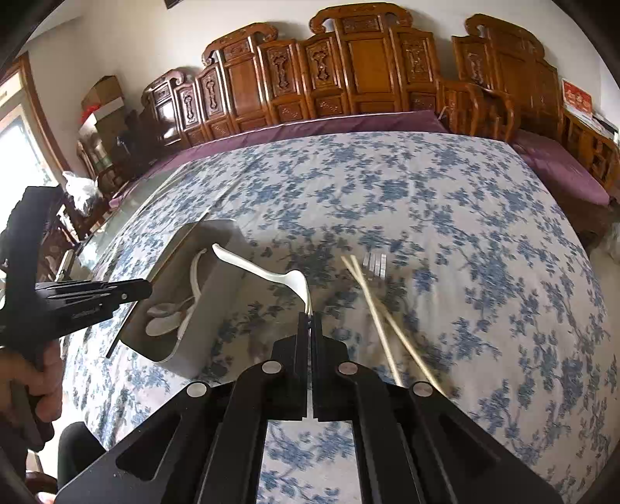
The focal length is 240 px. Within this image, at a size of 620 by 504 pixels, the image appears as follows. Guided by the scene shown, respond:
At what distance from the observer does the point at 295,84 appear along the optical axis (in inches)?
39.89

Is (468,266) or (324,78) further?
(324,78)

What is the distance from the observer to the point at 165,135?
141.4 centimetres

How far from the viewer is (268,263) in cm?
31.8

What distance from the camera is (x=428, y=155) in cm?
42.3

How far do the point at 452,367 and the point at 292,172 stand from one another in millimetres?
446

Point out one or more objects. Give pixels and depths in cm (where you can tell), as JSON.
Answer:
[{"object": "white plastic fork", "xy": [263, 271]}, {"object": "tray", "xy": [209, 341], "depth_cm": 24.3}]

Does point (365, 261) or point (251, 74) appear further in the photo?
point (251, 74)

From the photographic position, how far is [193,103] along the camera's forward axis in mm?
1204

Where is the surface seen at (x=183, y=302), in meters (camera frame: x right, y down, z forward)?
(-0.170, 0.056, 0.292)

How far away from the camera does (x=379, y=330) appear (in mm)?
217

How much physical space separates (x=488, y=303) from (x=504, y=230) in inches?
5.33

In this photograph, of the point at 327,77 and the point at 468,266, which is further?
the point at 327,77

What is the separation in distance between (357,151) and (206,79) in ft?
4.35

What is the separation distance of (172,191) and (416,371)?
28.36 inches

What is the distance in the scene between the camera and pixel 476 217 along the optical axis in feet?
0.94

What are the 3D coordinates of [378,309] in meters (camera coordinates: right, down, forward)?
(0.073, 0.049, 0.237)

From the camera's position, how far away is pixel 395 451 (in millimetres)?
41
